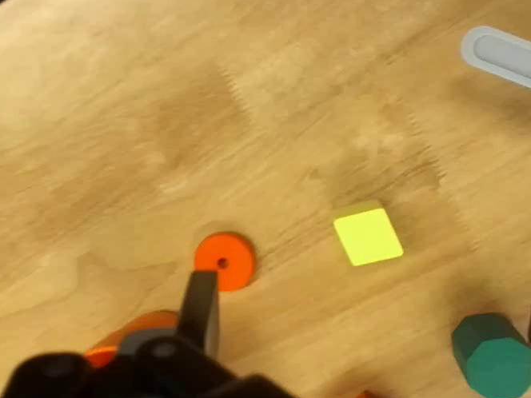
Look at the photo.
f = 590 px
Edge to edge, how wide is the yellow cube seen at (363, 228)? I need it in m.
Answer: Approximately 0.028 m.
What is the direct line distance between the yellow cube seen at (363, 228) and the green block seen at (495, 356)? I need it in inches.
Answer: Approximately 4.0 in.
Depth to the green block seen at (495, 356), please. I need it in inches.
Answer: Approximately 12.6 in.
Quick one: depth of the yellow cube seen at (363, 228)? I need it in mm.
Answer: Approximately 320 mm.
